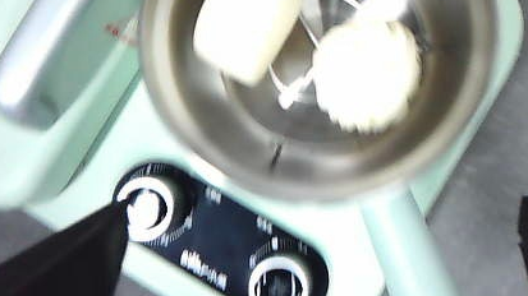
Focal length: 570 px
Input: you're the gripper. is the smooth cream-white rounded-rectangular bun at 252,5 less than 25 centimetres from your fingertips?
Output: yes
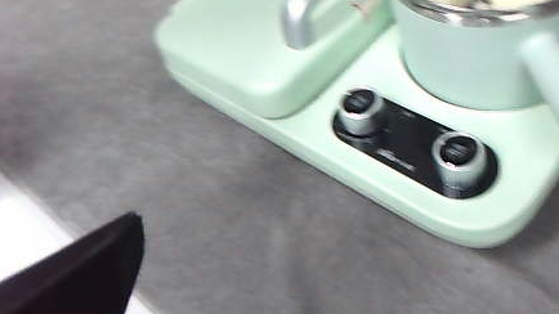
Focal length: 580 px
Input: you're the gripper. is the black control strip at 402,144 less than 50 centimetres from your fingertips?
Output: yes
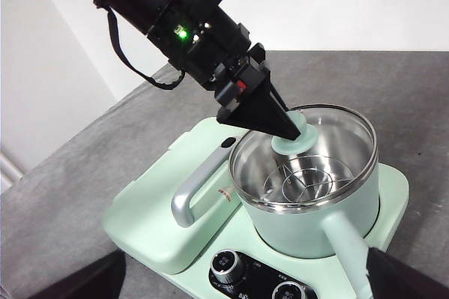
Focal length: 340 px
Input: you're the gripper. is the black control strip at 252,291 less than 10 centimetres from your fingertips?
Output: no
